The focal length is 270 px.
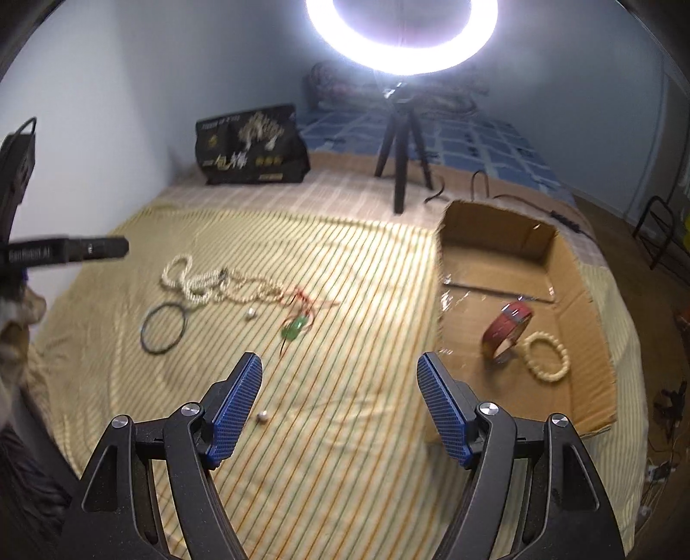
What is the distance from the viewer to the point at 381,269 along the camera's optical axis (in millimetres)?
305

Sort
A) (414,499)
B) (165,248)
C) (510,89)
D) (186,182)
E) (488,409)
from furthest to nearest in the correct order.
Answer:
(510,89) > (186,182) > (165,248) > (414,499) > (488,409)

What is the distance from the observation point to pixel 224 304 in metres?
0.283

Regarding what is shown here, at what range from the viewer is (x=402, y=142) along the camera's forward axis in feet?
1.141

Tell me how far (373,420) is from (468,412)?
141 millimetres

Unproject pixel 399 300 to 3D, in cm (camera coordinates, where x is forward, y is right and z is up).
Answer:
(27.3, 6.3, -1.5)

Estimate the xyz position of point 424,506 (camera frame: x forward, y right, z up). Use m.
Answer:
(0.141, 0.065, -0.166)

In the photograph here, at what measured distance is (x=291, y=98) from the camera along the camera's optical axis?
2.924 ft

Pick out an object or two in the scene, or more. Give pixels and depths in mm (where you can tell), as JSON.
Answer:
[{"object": "red watch", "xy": [507, 329], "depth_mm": 178}, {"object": "black bag", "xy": [250, 146], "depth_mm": 437}, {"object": "cream bead bracelet", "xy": [545, 357]}, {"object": "loose pearl bead", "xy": [263, 415], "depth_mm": 196}, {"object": "ring light", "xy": [400, 38]}, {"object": "cardboard box", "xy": [495, 228], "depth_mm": 291}]

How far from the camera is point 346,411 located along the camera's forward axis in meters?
0.201

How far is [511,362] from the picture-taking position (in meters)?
0.207

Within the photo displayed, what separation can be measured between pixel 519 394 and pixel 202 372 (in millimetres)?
301

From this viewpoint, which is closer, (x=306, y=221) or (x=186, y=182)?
(x=306, y=221)

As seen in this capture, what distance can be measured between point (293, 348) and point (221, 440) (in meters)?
0.175

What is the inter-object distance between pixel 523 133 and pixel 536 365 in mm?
1607

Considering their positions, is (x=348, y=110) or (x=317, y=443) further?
(x=348, y=110)

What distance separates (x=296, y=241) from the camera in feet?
1.134

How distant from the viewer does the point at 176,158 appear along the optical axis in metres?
0.526
